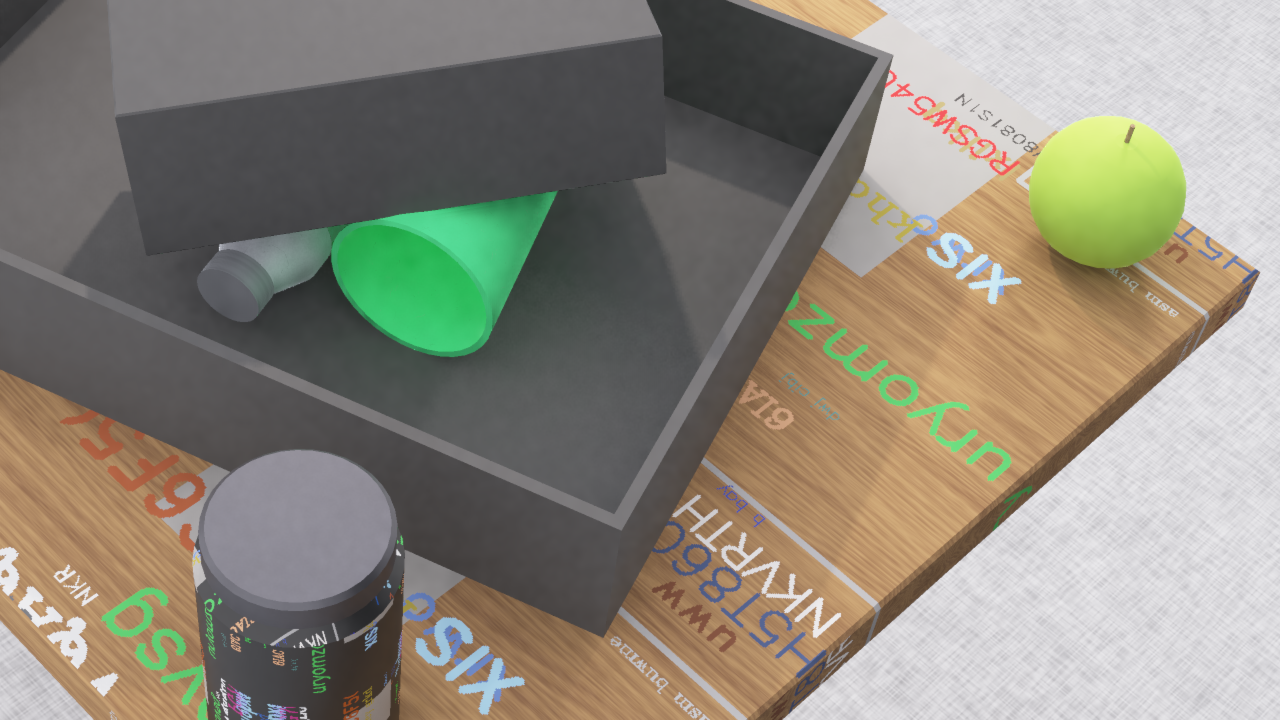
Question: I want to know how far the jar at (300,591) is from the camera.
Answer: 707 mm

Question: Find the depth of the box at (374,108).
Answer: 853 mm

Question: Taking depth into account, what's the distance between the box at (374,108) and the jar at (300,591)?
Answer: 228 mm

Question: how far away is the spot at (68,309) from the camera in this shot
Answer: 857 mm

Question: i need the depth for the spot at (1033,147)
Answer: 1066 mm

